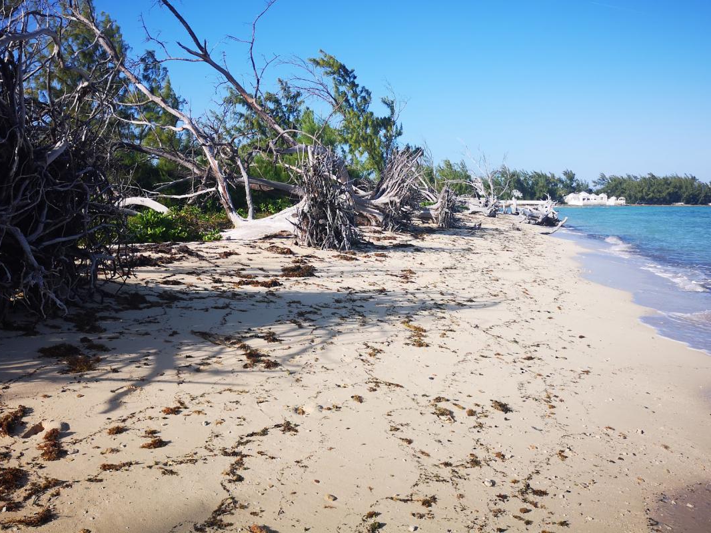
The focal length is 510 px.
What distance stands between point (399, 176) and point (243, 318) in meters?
9.97

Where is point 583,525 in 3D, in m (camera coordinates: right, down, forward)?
(1.01, 1.15, 2.33)

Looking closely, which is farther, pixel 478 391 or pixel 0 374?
pixel 478 391

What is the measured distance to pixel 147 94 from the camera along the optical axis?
36.9 feet

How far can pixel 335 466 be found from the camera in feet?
8.20

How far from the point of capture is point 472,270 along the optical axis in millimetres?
8718

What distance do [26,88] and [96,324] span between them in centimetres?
360

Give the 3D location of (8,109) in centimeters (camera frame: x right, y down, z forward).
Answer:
(-248, -112, 353)

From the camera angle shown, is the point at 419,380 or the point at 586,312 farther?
the point at 586,312

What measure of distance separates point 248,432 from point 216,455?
27 centimetres

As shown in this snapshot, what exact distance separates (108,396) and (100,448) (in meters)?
0.54

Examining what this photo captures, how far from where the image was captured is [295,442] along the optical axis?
266 centimetres

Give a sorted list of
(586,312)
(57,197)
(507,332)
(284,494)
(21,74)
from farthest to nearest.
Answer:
(586,312), (507,332), (57,197), (21,74), (284,494)

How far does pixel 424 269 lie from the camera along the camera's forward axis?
27.4ft

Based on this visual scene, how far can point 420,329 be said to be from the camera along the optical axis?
4871mm

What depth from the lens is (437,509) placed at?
7.47 ft

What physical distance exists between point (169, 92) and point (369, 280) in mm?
13415

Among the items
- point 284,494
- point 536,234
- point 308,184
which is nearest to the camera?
point 284,494

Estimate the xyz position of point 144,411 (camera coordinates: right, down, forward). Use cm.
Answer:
(-116, 80, 276)

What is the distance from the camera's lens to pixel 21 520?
6.07 ft

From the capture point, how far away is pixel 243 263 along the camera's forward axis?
23.9ft

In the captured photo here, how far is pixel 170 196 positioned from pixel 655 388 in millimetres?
10655
